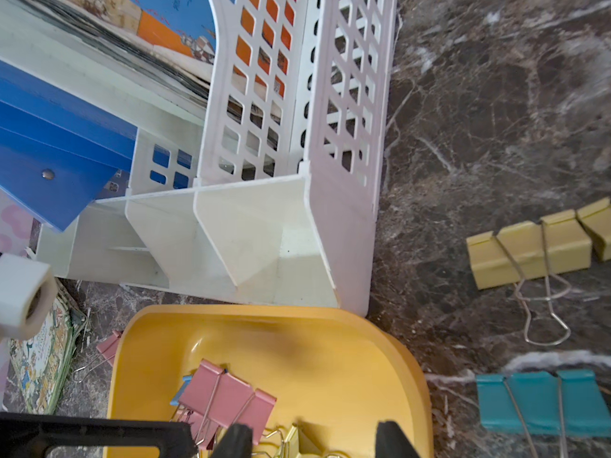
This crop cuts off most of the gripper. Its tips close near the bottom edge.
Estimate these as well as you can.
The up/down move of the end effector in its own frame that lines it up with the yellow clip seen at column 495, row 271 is 1 cm up.
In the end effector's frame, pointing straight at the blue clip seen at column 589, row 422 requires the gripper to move down.
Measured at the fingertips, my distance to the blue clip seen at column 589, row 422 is 13 cm.
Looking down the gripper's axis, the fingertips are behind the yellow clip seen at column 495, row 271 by 9 cm.
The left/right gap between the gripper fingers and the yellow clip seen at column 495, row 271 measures 10 cm to the right.
